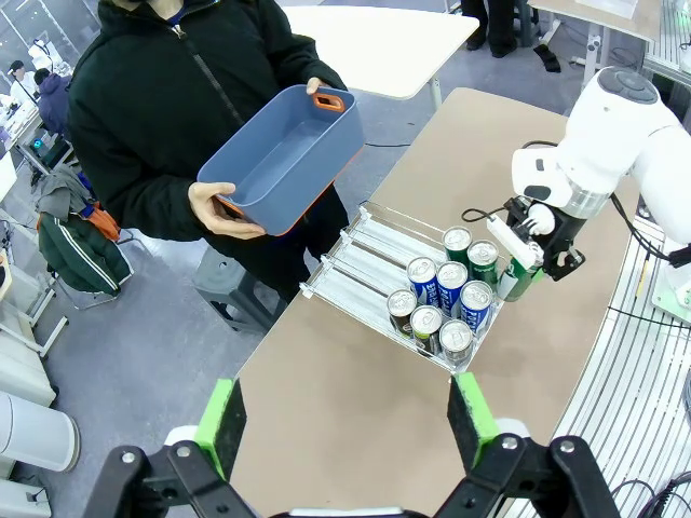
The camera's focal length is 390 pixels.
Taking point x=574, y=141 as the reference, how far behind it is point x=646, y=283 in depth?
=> 40.2 centimetres
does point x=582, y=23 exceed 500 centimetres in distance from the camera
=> no
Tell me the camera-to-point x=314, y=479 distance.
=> 64.2 centimetres
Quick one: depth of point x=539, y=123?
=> 90.7 centimetres
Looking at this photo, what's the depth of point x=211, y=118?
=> 66.9 centimetres
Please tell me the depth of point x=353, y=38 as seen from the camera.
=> 137.4 centimetres
